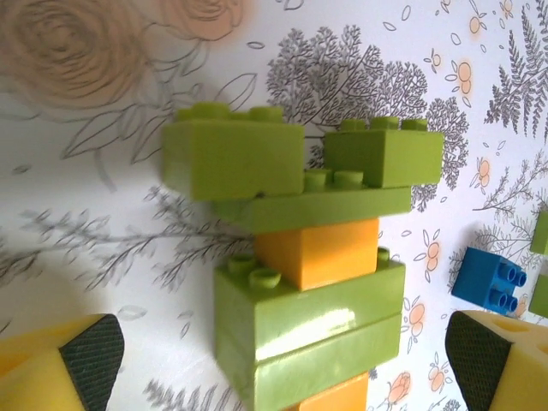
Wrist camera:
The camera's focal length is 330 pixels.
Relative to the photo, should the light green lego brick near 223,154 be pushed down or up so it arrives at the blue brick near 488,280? down
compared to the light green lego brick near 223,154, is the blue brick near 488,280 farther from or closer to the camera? farther
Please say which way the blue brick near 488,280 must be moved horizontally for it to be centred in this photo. left
